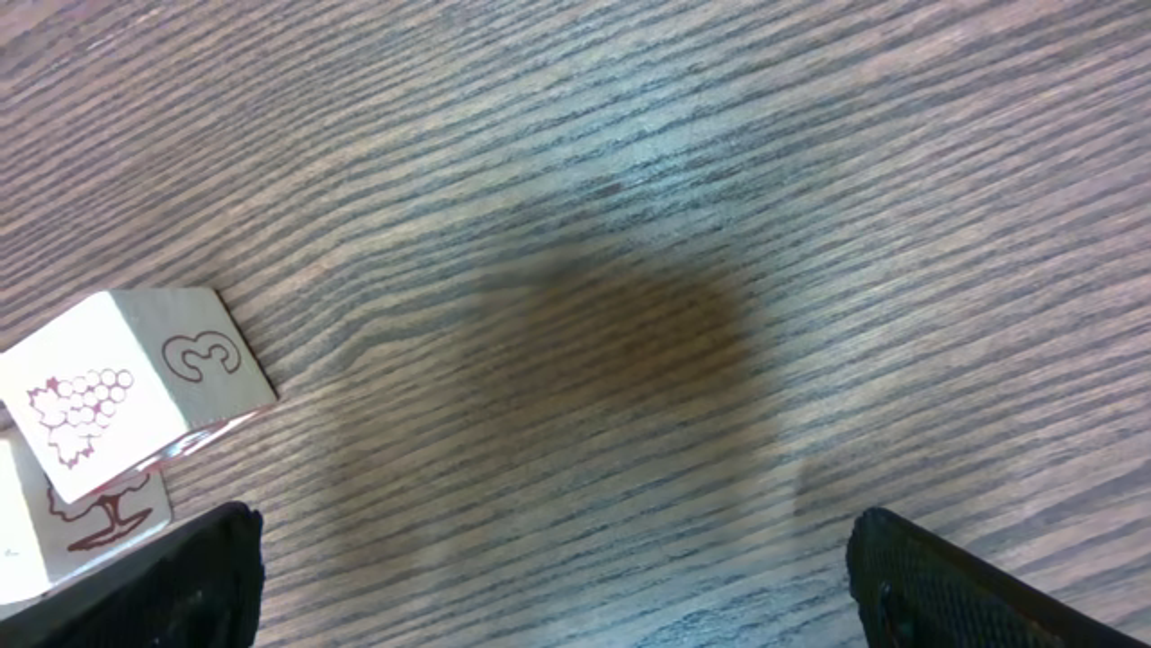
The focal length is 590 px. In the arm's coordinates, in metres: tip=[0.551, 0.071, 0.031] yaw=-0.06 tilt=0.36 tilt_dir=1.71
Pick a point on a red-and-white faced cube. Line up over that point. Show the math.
Red-and-white faced cube: pixel (133, 378)
Going straight down, the gripper lands at: (582, 467)
Error right in the picture ≈ -0.081 m
Error up in the picture ≈ 0.022 m
Picture right, in the arm's axes = (cos(yaw), sin(yaw)) = (cos(-0.06), sin(-0.06)) = (0.998, -0.060)
Picture up, in the arm's axes = (-sin(yaw), cos(yaw)) = (0.060, 0.998)
Move = error right * picture right + error up * picture up = -0.081 * (0.998, -0.060) + 0.022 * (0.060, 0.998) = (-0.080, 0.027) m
Target = tip + move = (0.551, 0.071) + (-0.080, 0.027) = (0.471, 0.098) m
Distance to move = sqrt((-0.080)^2 + 0.027^2) = 0.084 m
Lined up before the move (within 0.02 m)? 0.084 >= 0.02, so no
